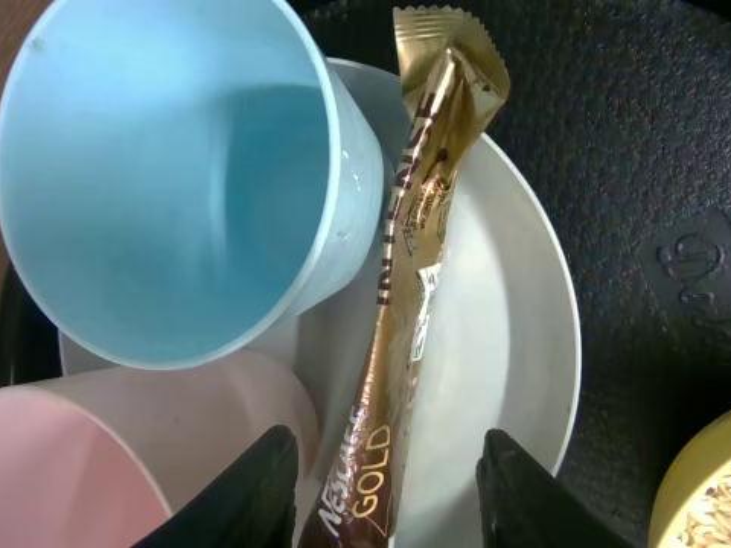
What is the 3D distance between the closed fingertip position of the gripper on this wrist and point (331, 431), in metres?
0.09

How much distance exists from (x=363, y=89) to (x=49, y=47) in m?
0.09

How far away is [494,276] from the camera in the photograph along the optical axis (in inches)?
6.31

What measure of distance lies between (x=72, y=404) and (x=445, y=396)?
0.11 metres

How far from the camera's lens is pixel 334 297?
17.8cm

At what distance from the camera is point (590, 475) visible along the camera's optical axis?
0.16 meters

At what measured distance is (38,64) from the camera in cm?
9.7

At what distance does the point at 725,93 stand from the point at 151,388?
17.6 centimetres

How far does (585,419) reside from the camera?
15.6 cm

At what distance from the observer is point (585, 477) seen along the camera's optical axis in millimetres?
157

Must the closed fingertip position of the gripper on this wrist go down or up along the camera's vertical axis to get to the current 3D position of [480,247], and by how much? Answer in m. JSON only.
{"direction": "up", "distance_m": 0.043}

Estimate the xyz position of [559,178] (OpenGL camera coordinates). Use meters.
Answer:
(0.061, 0.030, -0.153)

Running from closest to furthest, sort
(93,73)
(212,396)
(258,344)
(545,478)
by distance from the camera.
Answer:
(545,478), (93,73), (212,396), (258,344)

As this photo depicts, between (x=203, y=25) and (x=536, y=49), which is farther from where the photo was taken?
(x=536, y=49)

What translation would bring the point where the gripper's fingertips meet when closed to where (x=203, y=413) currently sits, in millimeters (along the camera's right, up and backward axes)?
(-44, 0, -30)

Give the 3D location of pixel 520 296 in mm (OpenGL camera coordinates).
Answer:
(50, -7, -158)

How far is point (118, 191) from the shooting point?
0.397 feet

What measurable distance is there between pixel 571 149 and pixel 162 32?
11.7 centimetres

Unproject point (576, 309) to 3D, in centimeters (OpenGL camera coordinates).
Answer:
(6.3, -1.1, -14.6)

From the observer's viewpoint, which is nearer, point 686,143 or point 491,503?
point 491,503

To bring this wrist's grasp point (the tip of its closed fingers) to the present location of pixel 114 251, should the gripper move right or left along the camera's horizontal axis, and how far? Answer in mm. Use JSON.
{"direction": "left", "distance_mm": 62}

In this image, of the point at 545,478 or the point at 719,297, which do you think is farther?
the point at 719,297

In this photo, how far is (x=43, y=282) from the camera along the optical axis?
0.10 meters

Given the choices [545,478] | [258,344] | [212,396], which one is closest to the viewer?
[545,478]

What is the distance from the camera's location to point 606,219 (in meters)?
0.15

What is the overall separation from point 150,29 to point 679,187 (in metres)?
0.15

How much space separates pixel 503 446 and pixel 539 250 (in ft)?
0.28
